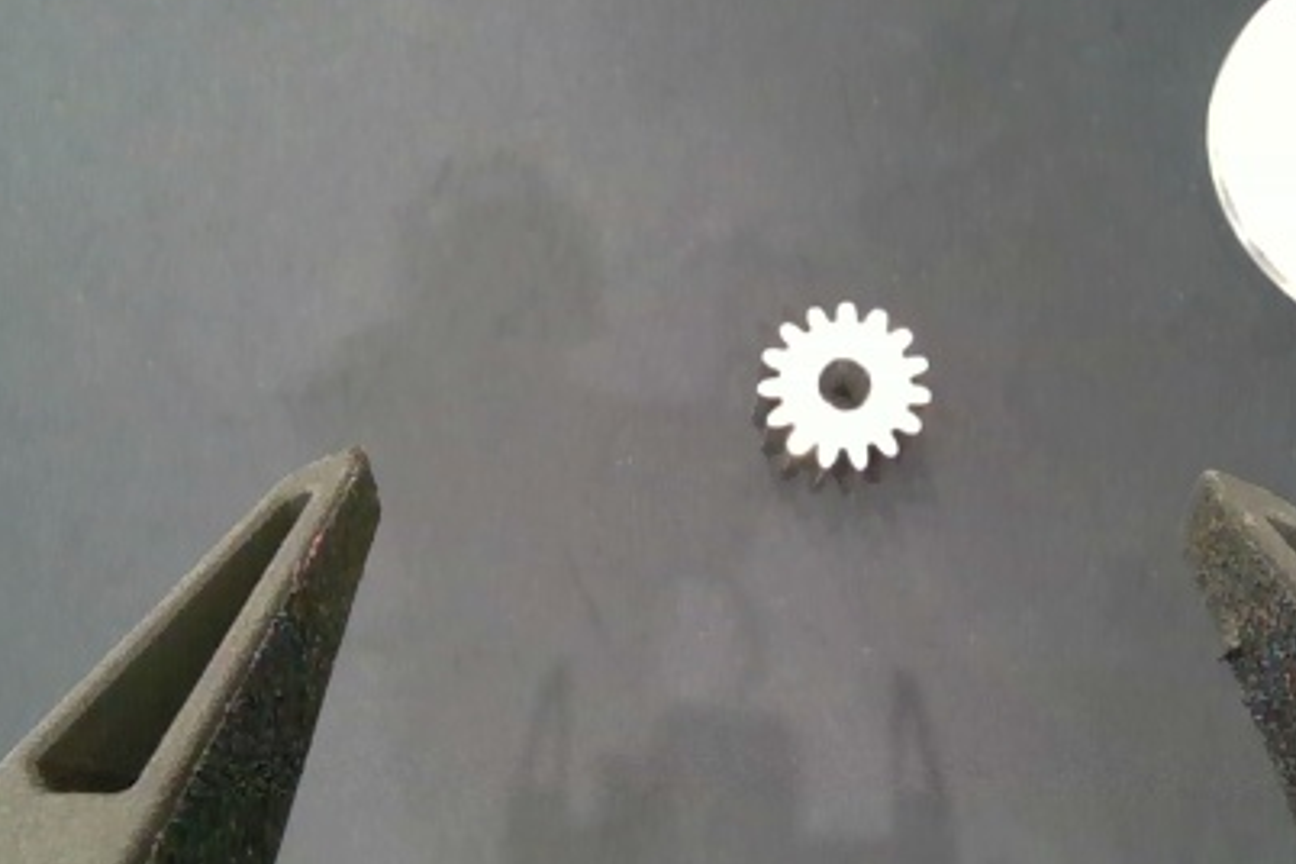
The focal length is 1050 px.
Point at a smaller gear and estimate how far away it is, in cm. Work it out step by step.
Pixel: (839, 394)
Edge pixels: (836, 311), (853, 478)
Span in pixels = √((853 - 836)² + (478 - 311)²) = 168 px
True span ≈ 5.0 cm
Depth = focal length · true span / span in pixels = 1050 · 5.0 / 168 = 31.2 cm
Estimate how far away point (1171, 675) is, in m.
0.325
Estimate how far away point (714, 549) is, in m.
0.330
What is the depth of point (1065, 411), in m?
0.338
